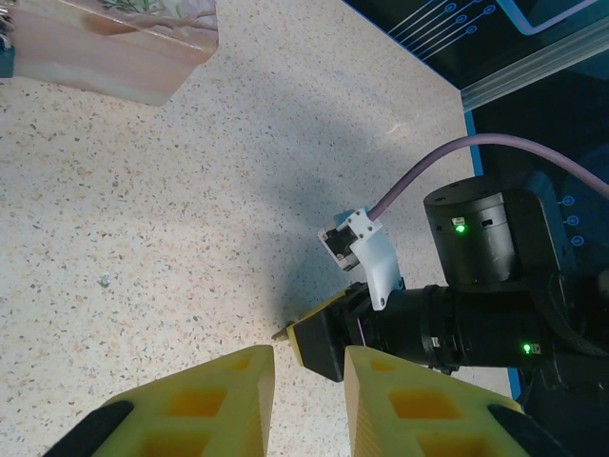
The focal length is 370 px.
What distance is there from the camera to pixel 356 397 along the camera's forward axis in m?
0.07

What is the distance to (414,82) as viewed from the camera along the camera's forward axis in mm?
640

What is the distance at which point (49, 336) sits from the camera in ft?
0.74

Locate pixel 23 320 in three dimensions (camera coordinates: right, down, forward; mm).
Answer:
(-169, 55, 220)

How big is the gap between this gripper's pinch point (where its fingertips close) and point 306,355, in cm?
22.2

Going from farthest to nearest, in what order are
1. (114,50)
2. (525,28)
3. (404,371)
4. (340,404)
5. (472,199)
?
(525,28) > (340,404) > (114,50) > (472,199) > (404,371)

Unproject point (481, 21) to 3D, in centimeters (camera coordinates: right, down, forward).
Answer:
(30.2, -35.2, 62.6)

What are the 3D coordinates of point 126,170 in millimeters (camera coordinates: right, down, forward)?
(-135, -43, 279)

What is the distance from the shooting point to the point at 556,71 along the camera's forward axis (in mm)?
694

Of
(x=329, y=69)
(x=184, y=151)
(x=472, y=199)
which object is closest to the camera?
(x=472, y=199)

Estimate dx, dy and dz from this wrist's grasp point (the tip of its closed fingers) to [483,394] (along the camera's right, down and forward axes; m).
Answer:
(0.031, -0.005, -0.028)

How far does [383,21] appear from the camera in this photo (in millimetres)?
614

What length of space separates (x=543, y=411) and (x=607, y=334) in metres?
0.59

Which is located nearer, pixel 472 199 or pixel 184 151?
pixel 472 199

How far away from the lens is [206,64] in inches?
13.82

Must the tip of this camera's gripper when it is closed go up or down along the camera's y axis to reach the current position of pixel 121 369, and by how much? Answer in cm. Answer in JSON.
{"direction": "down", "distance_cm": 6.2}

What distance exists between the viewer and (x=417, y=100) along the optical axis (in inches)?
24.92

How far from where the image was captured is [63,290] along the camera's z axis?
23.6 centimetres

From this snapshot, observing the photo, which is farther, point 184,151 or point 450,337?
point 184,151

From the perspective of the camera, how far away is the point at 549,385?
0.21 m

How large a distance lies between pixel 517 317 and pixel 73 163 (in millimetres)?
307

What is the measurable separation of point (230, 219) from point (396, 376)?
0.904 ft

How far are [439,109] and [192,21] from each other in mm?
552

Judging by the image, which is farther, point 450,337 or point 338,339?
point 338,339

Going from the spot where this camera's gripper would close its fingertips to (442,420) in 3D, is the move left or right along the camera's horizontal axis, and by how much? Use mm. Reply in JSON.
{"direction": "right", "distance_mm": 21}

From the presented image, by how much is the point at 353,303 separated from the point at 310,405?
5.13 inches

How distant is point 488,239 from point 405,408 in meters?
0.17
